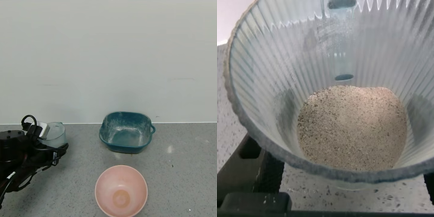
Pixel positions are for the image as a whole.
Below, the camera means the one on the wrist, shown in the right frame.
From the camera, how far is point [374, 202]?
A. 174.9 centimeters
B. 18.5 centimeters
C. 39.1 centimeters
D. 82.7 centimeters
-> B
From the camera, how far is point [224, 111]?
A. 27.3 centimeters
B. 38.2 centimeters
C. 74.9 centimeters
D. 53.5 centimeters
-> A
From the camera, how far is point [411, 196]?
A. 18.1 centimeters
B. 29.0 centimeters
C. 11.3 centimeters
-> A
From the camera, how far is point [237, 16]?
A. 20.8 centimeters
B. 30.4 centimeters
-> B
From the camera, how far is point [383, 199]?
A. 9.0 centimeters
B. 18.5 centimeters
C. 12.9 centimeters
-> B
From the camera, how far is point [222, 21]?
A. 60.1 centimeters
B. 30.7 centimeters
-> B
